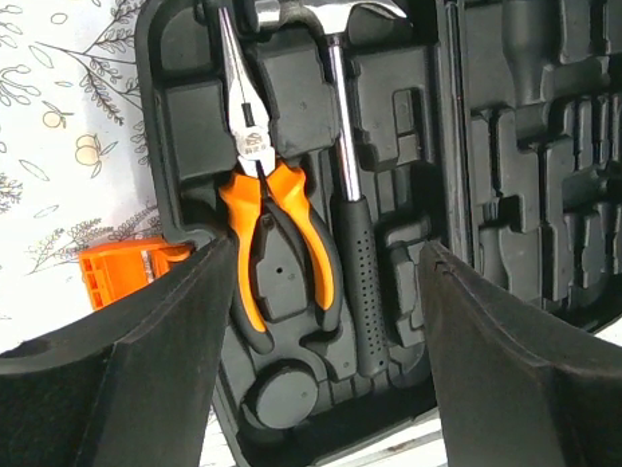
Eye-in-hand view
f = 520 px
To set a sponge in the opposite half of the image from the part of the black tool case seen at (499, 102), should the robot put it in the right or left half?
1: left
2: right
1: left
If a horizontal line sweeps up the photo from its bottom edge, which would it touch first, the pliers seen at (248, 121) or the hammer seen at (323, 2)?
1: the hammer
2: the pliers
2: the pliers
